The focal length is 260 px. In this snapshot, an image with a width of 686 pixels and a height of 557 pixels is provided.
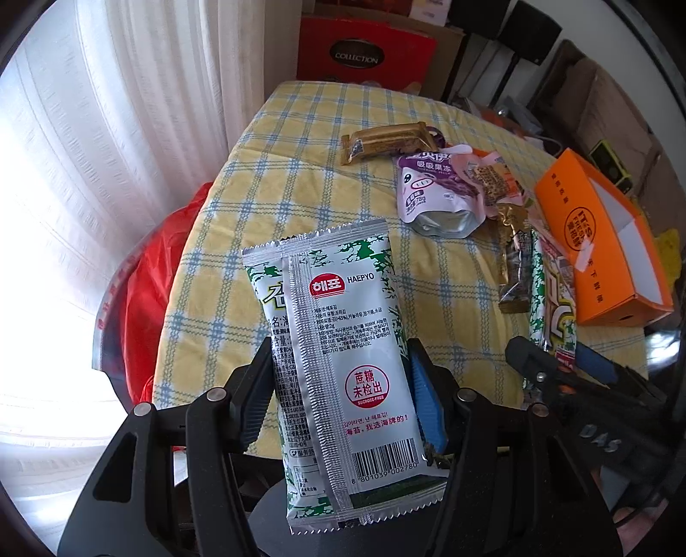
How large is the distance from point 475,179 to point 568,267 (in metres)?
0.119

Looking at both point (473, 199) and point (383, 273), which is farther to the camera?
point (473, 199)

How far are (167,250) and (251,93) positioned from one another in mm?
215

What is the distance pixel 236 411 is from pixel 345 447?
4.2cm

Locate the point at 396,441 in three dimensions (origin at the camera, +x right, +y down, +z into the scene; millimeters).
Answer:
(21, 62, 84)

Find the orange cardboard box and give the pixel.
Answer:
(600, 257)

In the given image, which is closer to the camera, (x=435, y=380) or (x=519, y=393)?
(x=435, y=380)

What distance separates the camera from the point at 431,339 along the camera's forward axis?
0.152m

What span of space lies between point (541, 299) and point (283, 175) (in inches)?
8.46

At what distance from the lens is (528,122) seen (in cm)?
65.7

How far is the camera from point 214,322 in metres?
0.148

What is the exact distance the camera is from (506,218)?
0.169 metres

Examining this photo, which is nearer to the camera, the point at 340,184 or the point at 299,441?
the point at 299,441

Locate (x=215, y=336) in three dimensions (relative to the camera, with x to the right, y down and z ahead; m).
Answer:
(-0.076, 0.036, 0.144)

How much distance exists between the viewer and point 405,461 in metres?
0.080

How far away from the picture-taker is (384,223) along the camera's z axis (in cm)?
13.1

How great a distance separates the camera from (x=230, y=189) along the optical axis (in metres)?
0.193

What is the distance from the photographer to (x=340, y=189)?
19.7 centimetres

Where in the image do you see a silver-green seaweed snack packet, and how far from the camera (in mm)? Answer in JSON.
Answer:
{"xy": [339, 368], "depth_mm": 96}
